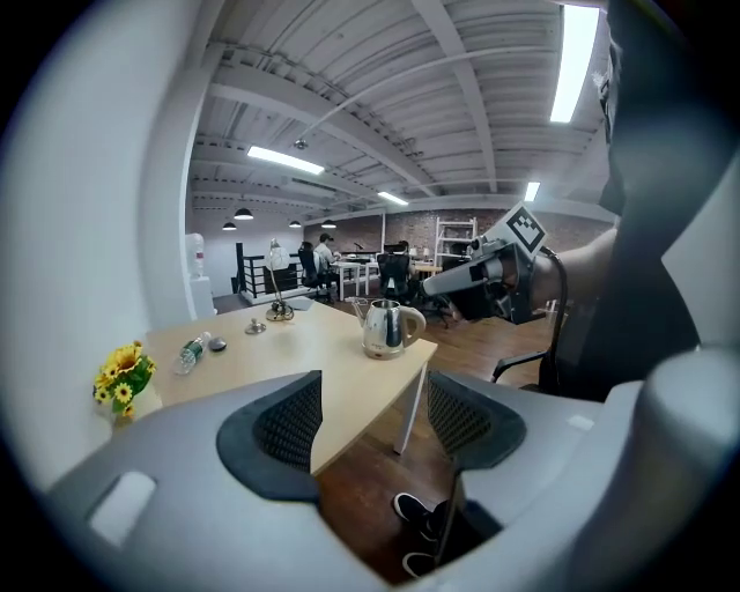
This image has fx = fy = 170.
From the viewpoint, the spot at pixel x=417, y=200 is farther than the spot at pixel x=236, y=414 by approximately 4.56 m.
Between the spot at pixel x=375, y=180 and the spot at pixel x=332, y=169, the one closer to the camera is the spot at pixel x=332, y=169.
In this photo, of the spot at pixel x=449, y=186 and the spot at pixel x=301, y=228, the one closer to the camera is the spot at pixel x=449, y=186.
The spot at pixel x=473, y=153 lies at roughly 2.37 m from the camera.
